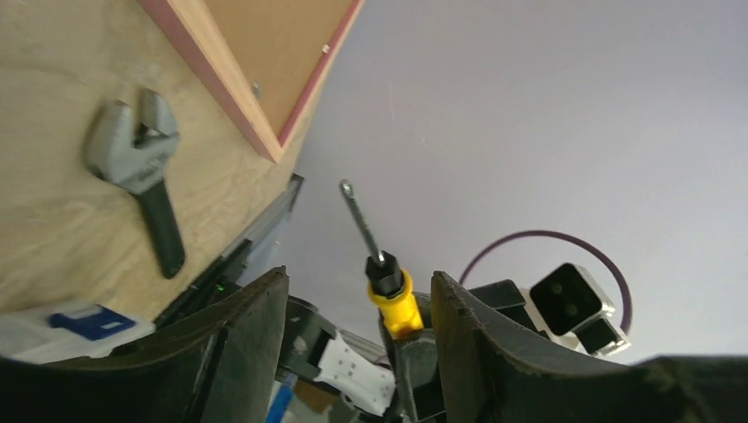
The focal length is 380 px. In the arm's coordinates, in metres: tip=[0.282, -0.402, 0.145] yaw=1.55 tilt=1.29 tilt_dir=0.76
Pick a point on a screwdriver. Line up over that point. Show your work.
Screwdriver: at (391, 282)
Spot straight below the gripper: (359, 276)
Gap right in the picture: about 0.004 m
Gap up in the picture: about 0.002 m
Picture right, in the arm's axes = (cos(yaw), sin(yaw)) = (cos(1.55), sin(1.55)) = (0.021, 1.000)
Picture up, in the arm's axes = (-sin(yaw), cos(yaw)) = (-1.000, 0.021)
Move = gap right * picture right + gap up * picture up = 0.004 * (0.021, 1.000) + 0.002 * (-1.000, 0.021) = (-0.002, 0.004) m
Goal = tip + move = (0.282, -0.402) + (-0.002, 0.004) = (0.280, -0.398) m
Distance to move = sqrt((-0.002)^2 + 0.004^2) = 0.004 m
Lined up before the move (within 0.02 m)? 0.004 < 0.02, so yes
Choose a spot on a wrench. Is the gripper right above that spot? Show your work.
Wrench: at (125, 154)
Spot straight below the gripper: (359, 276)
Gap right in the picture: about 0.006 m (measured in the arm's xy plane; from this camera angle, the point appears left of the landing spot)
Gap up in the picture: about -0.029 m (measured in the arm's xy plane; from this camera angle, the point appears above the landing spot)
Picture right, in the arm's axes = (cos(yaw), sin(yaw)) = (cos(1.55), sin(1.55)) = (0.021, 1.000)
Picture up, in the arm's axes = (-sin(yaw), cos(yaw)) = (-1.000, 0.021)
Move = gap right * picture right + gap up * picture up = 0.006 * (0.021, 1.000) + (-0.029) * (-1.000, 0.021) = (0.029, 0.005) m
Goal = tip + move = (0.282, -0.402) + (0.029, 0.005) = (0.311, -0.397) m
Distance to move = sqrt(0.029^2 + 0.005^2) = 0.029 m
Lined up (within 0.02 m)? 0.029 >= 0.02, so no
